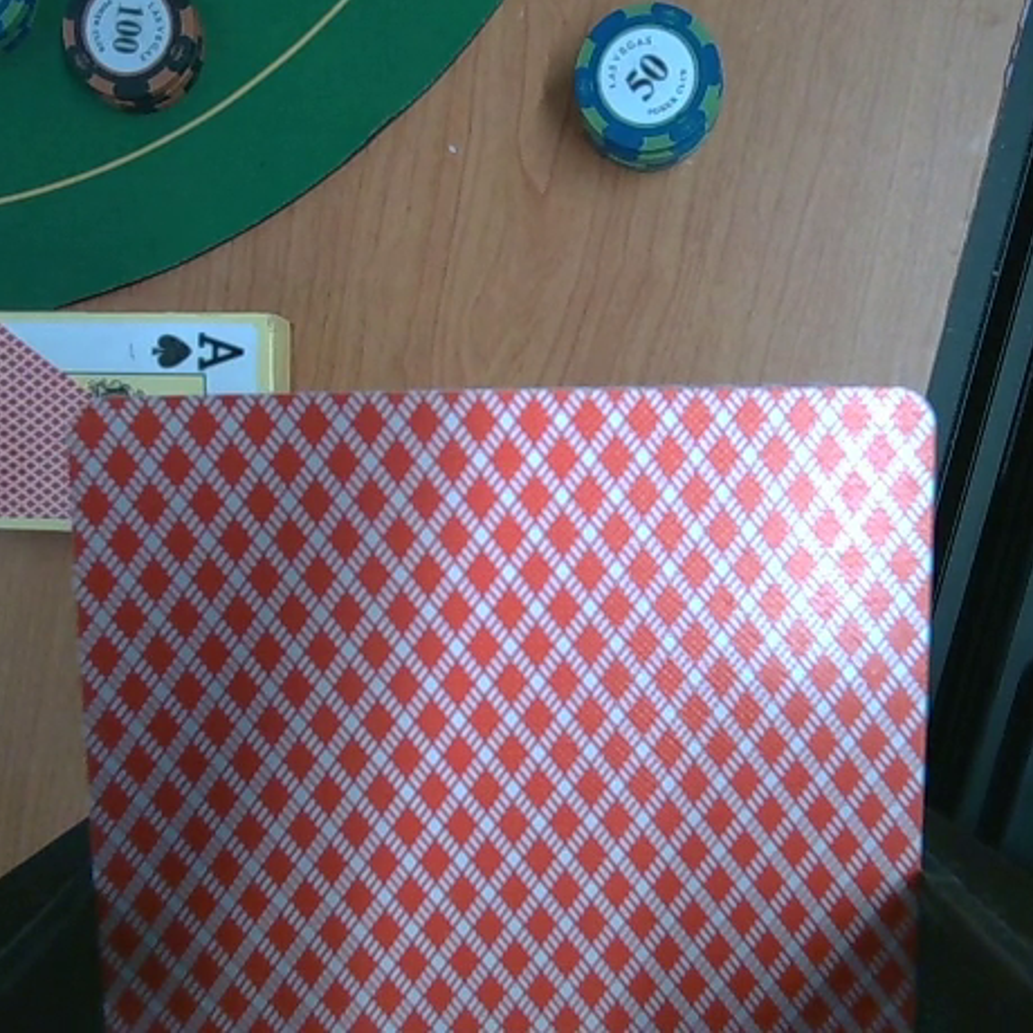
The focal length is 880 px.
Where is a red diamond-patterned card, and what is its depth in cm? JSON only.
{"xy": [508, 706], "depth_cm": 6.4}
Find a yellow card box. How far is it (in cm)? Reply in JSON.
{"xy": [39, 364], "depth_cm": 25.6}
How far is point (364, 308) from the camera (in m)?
0.268
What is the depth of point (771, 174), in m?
0.258
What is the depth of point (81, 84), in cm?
26.7
